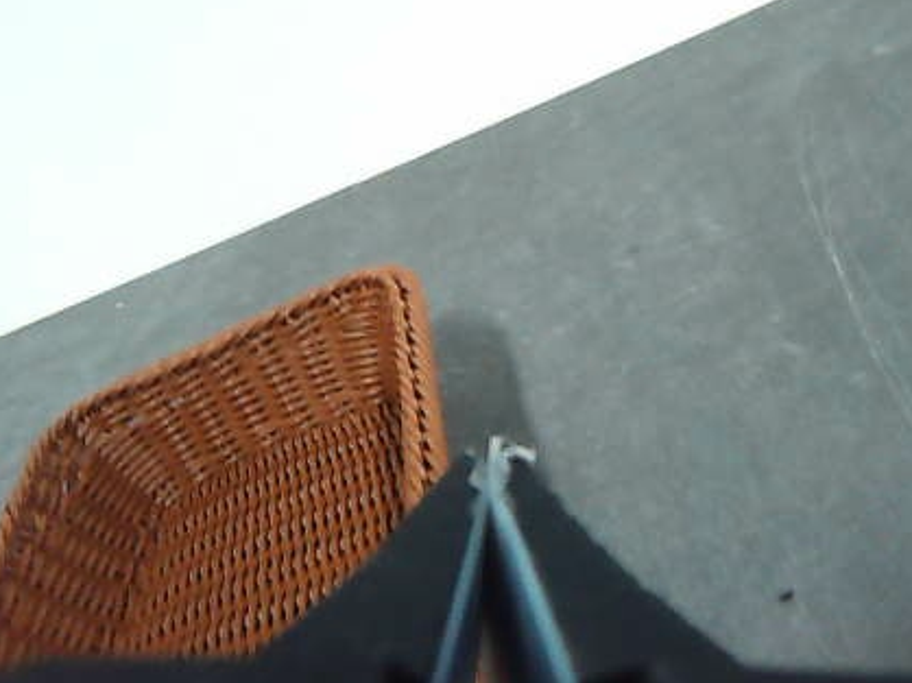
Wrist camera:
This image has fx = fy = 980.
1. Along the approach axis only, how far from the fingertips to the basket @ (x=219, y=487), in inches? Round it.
11 in along the approach axis.
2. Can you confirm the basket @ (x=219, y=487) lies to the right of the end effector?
No
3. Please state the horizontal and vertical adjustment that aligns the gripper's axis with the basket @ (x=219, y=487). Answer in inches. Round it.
Move the gripper 5 in to the left and 7 in down.
